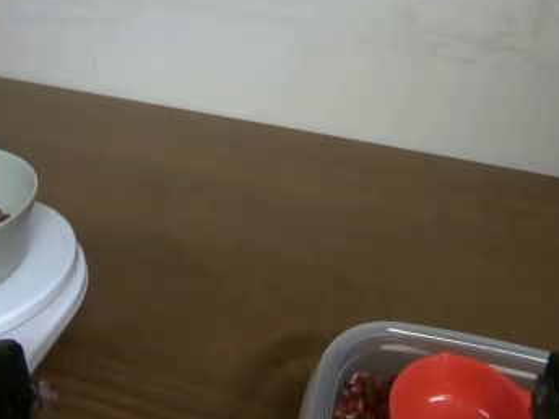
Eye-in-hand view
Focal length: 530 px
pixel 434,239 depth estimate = 46.5 cm
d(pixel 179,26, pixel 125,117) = 12.2 cm
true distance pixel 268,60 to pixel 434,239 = 28.2 cm
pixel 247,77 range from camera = 61.4 cm
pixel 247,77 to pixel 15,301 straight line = 39.6 cm
